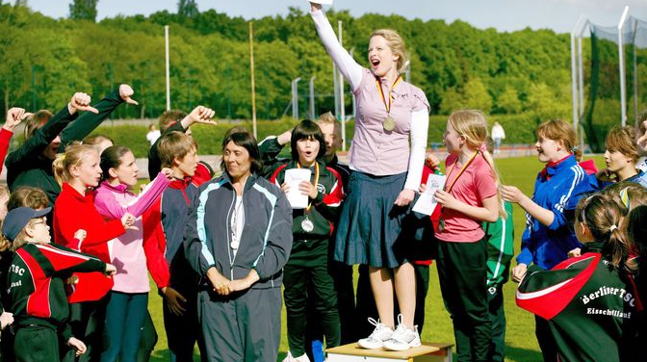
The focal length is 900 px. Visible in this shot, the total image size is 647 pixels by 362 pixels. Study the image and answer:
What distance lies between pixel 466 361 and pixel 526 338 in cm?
298

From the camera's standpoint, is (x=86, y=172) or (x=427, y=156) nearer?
(x=86, y=172)

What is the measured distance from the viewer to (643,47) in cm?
3147

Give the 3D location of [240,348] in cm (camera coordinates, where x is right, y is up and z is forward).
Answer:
(-55, -110, 593)

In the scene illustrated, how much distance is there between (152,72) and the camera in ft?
234

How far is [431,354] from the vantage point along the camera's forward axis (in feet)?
22.5

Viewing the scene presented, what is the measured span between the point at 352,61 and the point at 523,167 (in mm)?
34258

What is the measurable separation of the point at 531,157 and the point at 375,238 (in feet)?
153

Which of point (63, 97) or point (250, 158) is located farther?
point (63, 97)

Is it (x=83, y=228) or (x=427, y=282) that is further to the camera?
(x=427, y=282)

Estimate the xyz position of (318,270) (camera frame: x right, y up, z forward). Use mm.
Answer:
(-44, -733, 7388)

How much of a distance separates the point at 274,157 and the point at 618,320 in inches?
139

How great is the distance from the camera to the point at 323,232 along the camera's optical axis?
7.37 meters

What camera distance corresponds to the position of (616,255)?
203 inches

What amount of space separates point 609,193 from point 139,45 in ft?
241

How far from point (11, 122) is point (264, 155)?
6.90 feet

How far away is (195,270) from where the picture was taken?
5923mm

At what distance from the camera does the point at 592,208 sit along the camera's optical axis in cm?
530

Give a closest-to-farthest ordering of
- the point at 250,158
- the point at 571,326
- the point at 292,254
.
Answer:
the point at 571,326 < the point at 250,158 < the point at 292,254

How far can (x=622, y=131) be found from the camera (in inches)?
280

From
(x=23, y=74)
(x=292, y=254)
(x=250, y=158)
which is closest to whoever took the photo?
(x=250, y=158)

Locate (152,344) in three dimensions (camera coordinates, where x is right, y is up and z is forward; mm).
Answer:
(-1321, -1261, 6925)

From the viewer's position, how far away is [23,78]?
5970 centimetres
